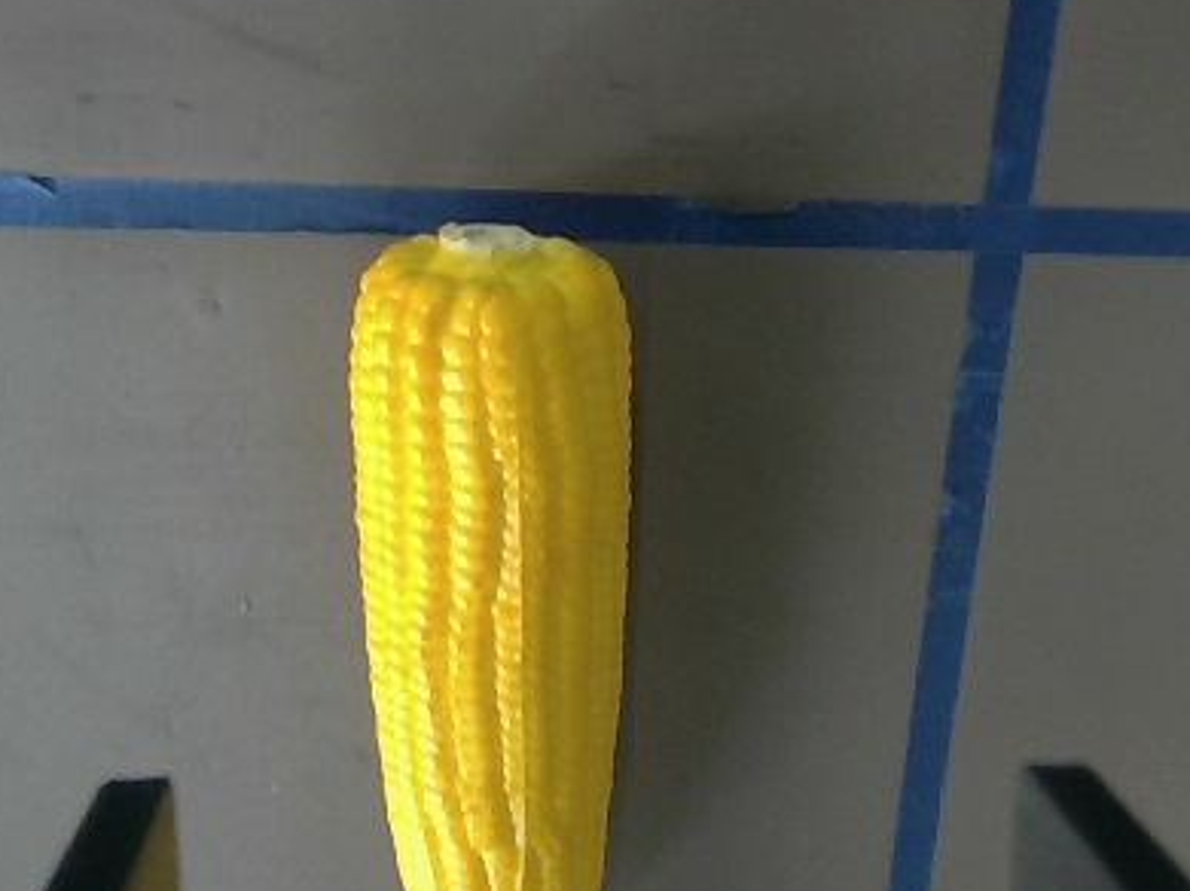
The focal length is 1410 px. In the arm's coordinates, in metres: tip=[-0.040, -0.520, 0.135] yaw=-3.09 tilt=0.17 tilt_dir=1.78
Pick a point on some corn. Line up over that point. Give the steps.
Corn: pixel (489, 331)
Going straight down, the gripper lands at: (532, 498)
Error right in the image ~ -0.007 m
Error up in the image ~ 0.029 m
Image right, in the arm's axes = (cos(yaw), sin(yaw)) = (cos(-3.09), sin(-3.09)) = (-0.999, -0.052)
Image up, in the arm's axes = (-sin(yaw), cos(yaw)) = (0.052, -0.999)
Move = error right * image right + error up * image up = -0.007 * (-0.999, -0.052) + 0.029 * (0.052, -0.999) = (0.009, -0.029) m
Target = tip + move = (-0.040, -0.520) + (0.009, -0.029) = (-0.031, -0.549) m
Length of the move = sqrt(0.009**2 + (-0.029)**2) = 0.030 m
Lined up before the move (within 0.02 m)? 0.030 >= 0.02, so no
